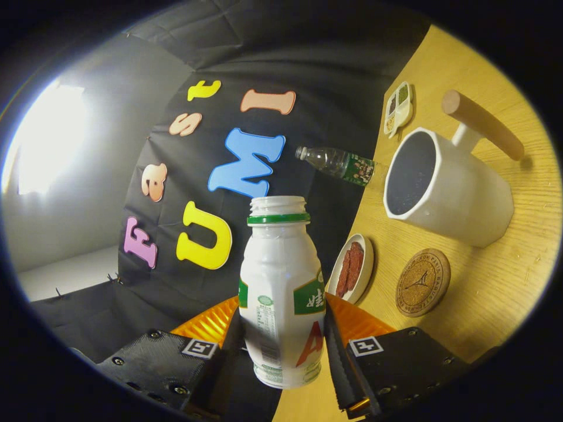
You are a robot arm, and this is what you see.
1. How much greater is the camera distance to pixel (x=447, y=267) than to the cup at (x=448, y=190)? No need to be exact.
It's 42 millimeters farther away.
2. Between the cup at (x=448, y=190) and pixel (x=447, y=267), what's the distance? No need to be exact.
approx 97 millimeters
3. What's the depth to pixel (x=143, y=224)? No need to be exact.
About 931 millimeters from the camera.
4. From this vantage point, how far off is pixel (x=364, y=218)? No need to be exact.
Around 448 millimeters.
5. For this image, determine the depth of pixel (x=341, y=123). No need to be exact.
762 millimeters.
6. Which is the closer of the two, pixel (x=329, y=205) or pixel (x=420, y=312)?
Pixel (x=420, y=312).
7. Determine whether pixel (x=189, y=111) is positioned at a distance of less than 520 millimeters from the camera. Return a boolean.
false
